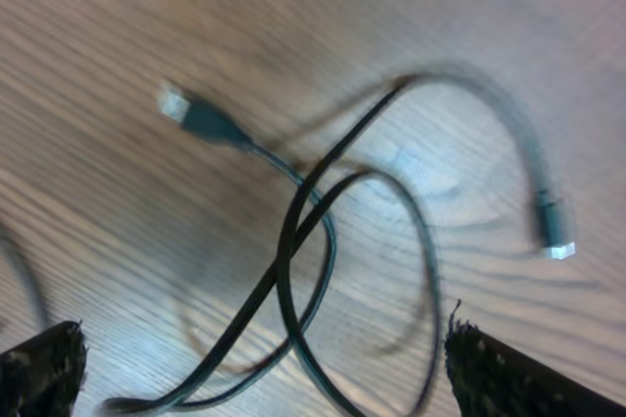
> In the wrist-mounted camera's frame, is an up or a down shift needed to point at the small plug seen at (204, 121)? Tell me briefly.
Up, in the camera frame.
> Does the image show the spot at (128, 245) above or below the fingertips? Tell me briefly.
The spot at (128, 245) appears above the fingertips in the image.
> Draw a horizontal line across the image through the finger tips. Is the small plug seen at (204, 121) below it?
No.
